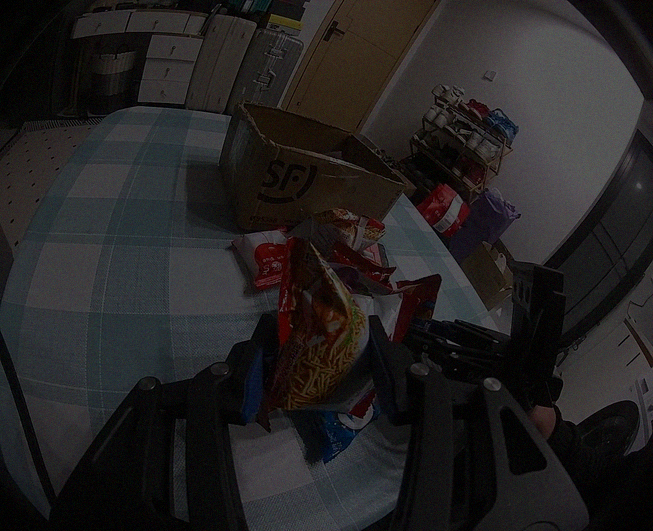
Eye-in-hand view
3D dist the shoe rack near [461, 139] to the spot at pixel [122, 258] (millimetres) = 1753
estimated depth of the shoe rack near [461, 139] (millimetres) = 1316
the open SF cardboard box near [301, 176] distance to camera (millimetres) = 237
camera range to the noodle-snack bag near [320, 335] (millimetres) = 93
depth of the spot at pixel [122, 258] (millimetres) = 178
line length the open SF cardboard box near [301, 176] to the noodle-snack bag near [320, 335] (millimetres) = 181
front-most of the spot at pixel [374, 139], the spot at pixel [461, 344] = spot at pixel [461, 344]
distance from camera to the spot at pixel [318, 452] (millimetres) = 148
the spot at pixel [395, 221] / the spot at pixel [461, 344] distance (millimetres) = 299
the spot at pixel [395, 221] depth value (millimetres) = 464
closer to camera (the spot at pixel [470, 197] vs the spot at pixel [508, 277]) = spot at pixel [508, 277]
